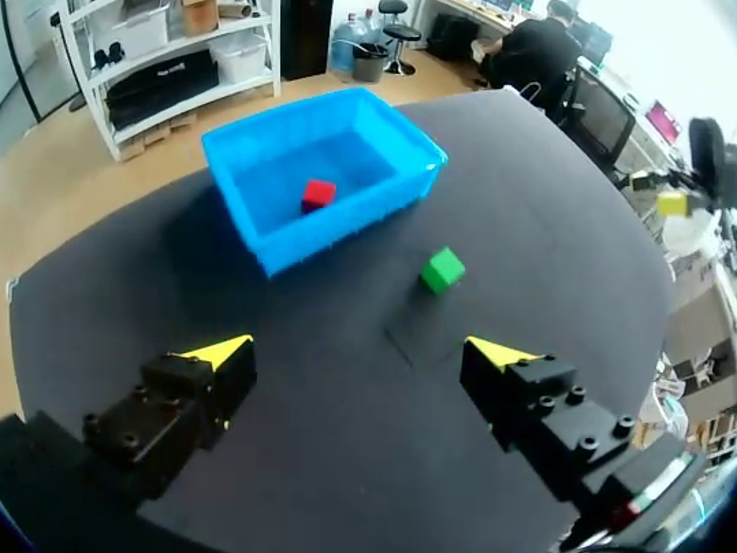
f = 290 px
Question: Measured side to side, is the green cube at (x=443, y=268) larger than 2 cm?
Answer: yes

Question: Please give distance of the red cube at (x=317, y=193) from the green cube at (x=443, y=268). Answer in cm. Tell me briefly.
Answer: I'd say 14.8 cm.

Question: Estimate the distance from the camera to the red cube at (x=317, y=193). Answer in cm. Tell me briefly.
Answer: Around 29.5 cm.

